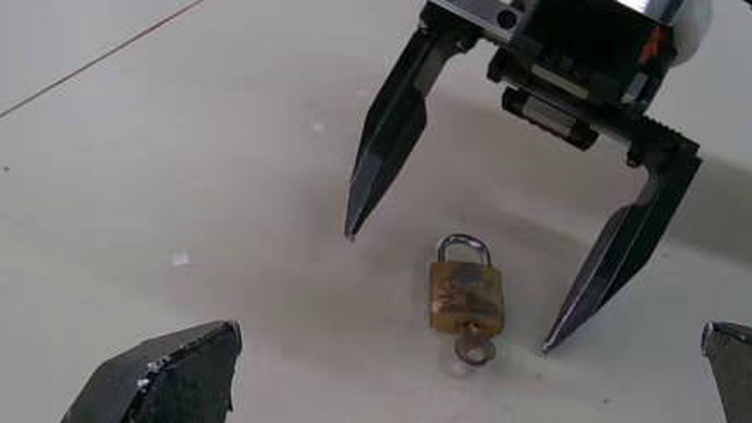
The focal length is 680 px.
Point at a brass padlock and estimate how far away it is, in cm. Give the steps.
Pixel: (466, 289)
Edges: (432, 299), (502, 299)
Size in the image = 502 - 432 = 70 px
Real size ≈ 2.2 cm
Distance from the camera = focal length × real size / size in the image = 680 × 2.2 / 70 = 21.4 cm
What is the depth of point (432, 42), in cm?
20.8
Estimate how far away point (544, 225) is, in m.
0.252
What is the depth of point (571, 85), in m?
0.189
